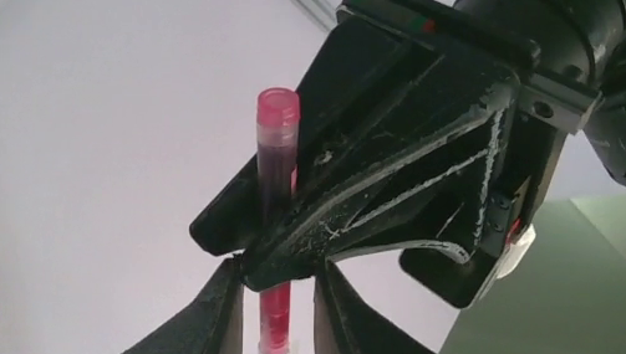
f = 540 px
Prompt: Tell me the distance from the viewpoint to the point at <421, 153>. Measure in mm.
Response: 141 millimeters

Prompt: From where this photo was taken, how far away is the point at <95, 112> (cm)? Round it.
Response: 78 centimeters

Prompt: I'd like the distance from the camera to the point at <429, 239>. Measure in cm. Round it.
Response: 19 centimeters

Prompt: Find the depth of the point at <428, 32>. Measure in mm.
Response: 155 millimeters

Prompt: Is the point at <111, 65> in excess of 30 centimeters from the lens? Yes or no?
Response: yes

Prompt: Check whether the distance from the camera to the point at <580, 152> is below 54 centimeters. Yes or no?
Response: no

